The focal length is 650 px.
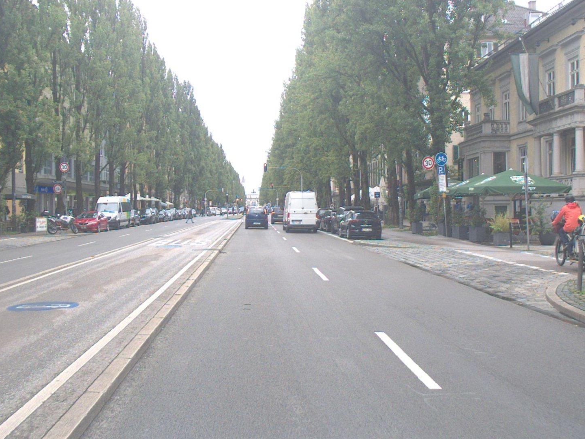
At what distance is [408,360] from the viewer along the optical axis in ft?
22.1

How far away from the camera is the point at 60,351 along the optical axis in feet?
21.3

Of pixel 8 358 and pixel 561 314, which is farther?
pixel 561 314

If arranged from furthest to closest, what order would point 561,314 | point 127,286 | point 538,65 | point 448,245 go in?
point 538,65, point 448,245, point 127,286, point 561,314

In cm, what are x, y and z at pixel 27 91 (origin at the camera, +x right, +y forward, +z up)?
(-1601, 3893, 737)

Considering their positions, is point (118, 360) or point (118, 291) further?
point (118, 291)

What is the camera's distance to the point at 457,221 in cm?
3107

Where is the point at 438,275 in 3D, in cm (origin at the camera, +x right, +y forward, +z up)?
(336, 1521, -123)

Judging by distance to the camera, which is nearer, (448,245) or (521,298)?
(521,298)

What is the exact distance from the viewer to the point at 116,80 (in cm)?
6842

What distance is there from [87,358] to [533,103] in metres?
30.1

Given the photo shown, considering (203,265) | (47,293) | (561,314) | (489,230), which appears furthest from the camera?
(489,230)

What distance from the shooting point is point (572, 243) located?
16.0 meters

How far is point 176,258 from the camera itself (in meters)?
18.2

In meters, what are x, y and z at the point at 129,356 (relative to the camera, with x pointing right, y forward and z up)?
(-1.59, 6.36, -1.28)

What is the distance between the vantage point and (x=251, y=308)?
392 inches

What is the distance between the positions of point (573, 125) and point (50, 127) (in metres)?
30.1

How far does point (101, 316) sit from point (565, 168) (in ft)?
103

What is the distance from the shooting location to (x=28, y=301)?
32.9 feet

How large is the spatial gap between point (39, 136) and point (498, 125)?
97.7 feet

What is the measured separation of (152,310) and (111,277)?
4.62 m

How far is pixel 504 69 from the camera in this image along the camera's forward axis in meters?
43.3

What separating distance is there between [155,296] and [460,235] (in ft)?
72.8
